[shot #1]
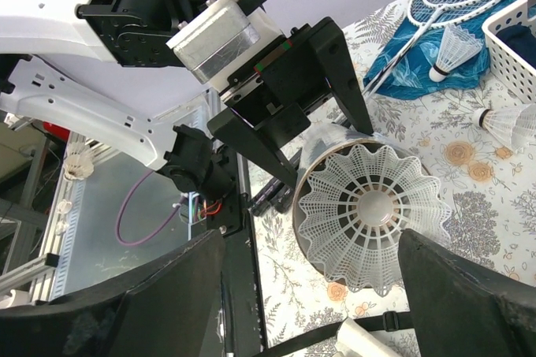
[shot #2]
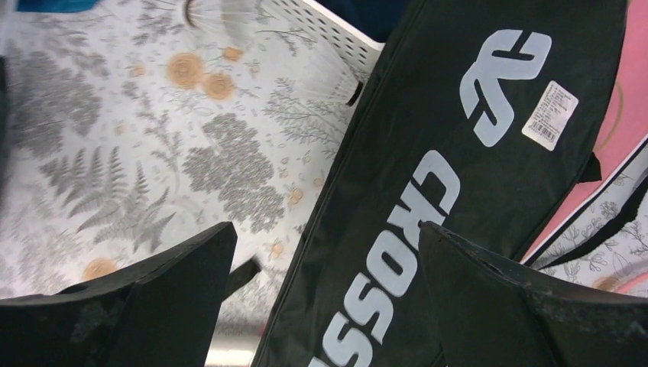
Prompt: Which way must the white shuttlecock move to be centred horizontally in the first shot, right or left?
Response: left

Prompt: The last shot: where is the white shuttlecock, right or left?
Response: left

